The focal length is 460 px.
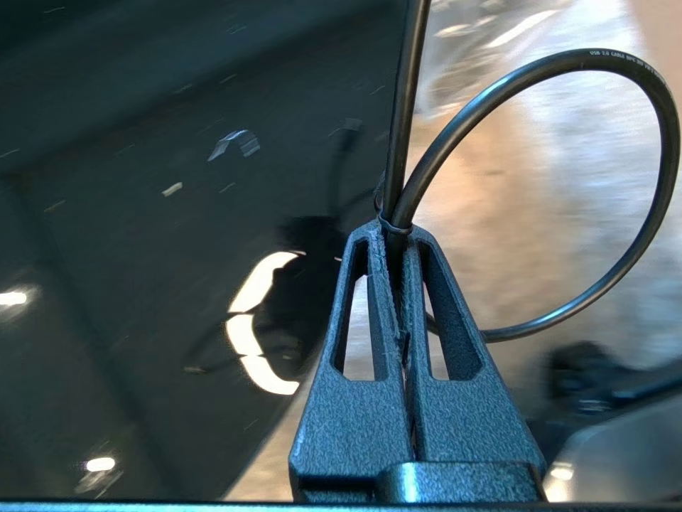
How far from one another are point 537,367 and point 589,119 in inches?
15.10

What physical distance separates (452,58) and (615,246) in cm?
45.1

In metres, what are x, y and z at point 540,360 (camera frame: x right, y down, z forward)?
(0.304, 0.160, 0.693)

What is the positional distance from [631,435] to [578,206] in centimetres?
37.5

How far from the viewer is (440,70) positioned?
1.441 ft

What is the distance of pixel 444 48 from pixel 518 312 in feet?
1.39

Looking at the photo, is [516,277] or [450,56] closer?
[450,56]

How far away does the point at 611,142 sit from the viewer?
698 mm

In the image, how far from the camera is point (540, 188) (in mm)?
689

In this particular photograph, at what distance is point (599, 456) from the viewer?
1.374 feet

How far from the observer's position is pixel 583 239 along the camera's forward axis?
0.70 meters

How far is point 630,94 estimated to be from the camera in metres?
0.70

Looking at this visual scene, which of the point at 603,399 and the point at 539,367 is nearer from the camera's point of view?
the point at 603,399

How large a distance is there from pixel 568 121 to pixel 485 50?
0.33m

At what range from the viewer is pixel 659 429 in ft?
1.40

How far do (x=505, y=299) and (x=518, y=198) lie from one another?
152 millimetres

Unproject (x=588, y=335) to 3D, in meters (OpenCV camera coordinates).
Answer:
(0.381, 0.122, 0.700)

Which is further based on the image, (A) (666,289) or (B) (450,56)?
(A) (666,289)

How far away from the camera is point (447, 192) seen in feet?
2.22

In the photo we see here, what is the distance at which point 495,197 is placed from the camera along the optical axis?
0.68m

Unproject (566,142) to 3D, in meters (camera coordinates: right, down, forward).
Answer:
(0.340, -0.170, 0.692)
